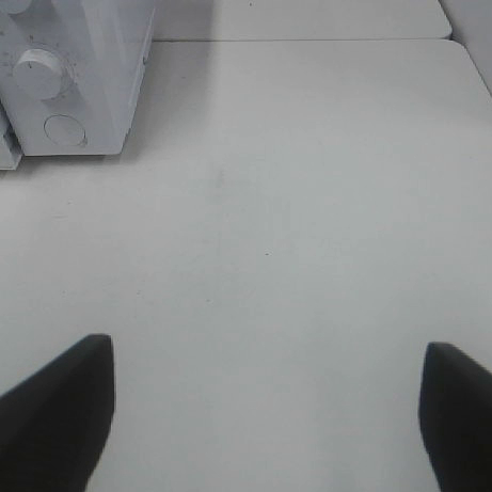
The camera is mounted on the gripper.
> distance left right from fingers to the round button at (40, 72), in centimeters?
17.6 cm to the left, approximately.
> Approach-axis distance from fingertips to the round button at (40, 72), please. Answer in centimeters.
Still 34.1 cm.
